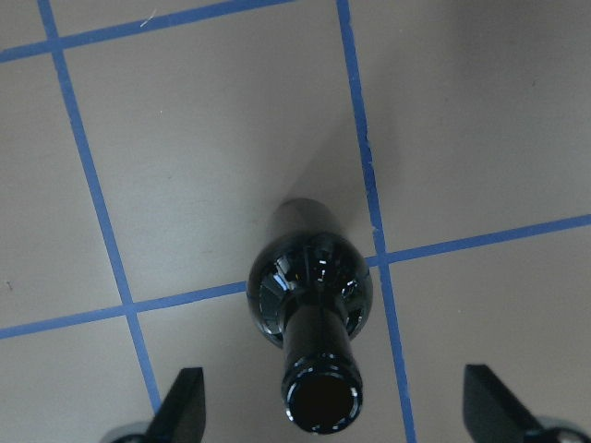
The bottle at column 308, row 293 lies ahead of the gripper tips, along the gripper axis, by 5.5 cm.
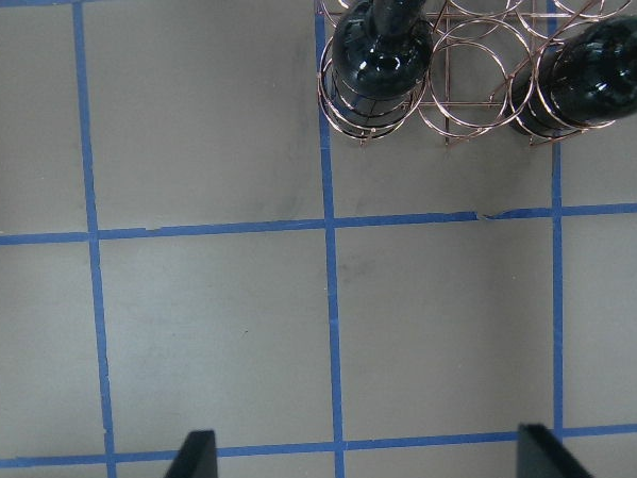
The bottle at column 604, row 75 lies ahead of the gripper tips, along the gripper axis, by 19.2 cm.
